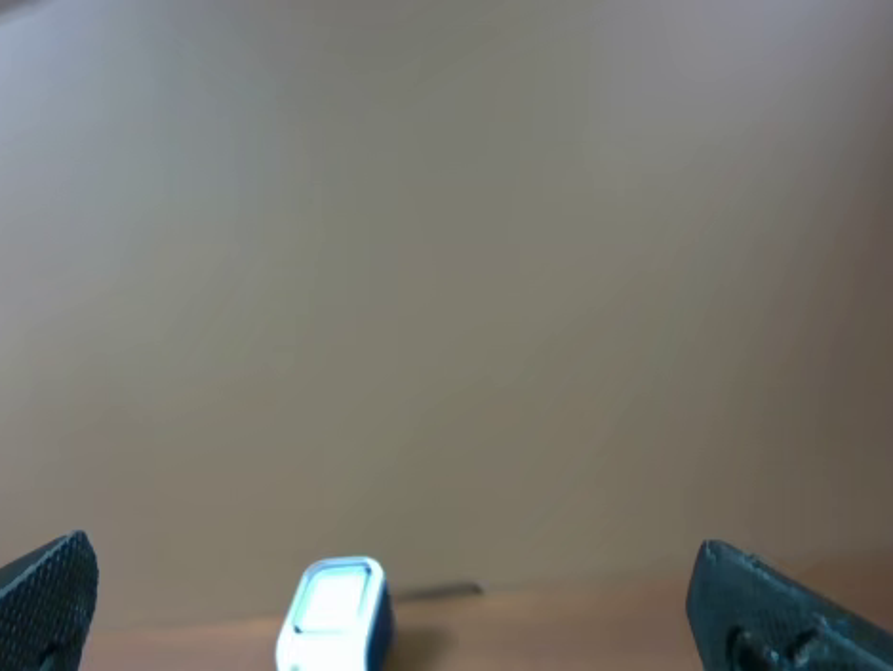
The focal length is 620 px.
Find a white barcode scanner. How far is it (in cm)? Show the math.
Position in the image: (336, 631)
Edges: (284, 621), (393, 621)
Size in pixels = 393 - 284 = 109 px
True size ≈ 10.5 cm
Distance = focal length × true size / size in pixels = 620 × 10.5 / 109 = 59.7 cm
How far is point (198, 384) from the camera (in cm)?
70.7
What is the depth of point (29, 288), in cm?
73.7
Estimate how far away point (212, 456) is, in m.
0.720
